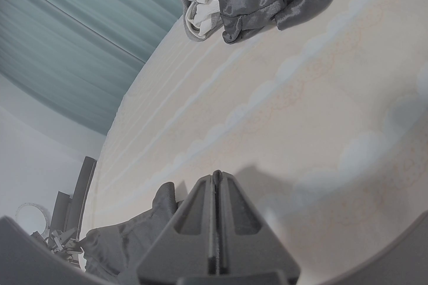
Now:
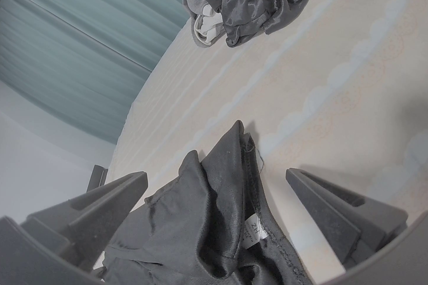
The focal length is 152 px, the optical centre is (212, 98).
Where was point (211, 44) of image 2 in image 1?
[205, 38]
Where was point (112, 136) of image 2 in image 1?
[103, 127]
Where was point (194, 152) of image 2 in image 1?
[170, 185]
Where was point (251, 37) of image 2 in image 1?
[257, 31]
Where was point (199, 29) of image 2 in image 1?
[191, 20]
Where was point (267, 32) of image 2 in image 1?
[281, 27]
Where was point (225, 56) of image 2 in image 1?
[221, 55]
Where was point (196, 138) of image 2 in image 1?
[176, 164]
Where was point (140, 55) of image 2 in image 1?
[135, 46]
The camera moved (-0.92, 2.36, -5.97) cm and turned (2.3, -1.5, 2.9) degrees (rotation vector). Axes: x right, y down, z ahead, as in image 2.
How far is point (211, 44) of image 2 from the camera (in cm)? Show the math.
Same point in image 1: (205, 38)
Lens distortion: small
Without the rotation = (205, 38) rotated by (-2.3, 1.5, -2.9) degrees = (206, 45)
Shift in x = 206 − 211 = -5 px, too small to triangulate
Depth ≈ 35.6 cm
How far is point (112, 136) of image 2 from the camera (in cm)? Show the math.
Same point in image 1: (103, 127)
Lens distortion: too large to triangulate
Depth ≈ 218.7 cm
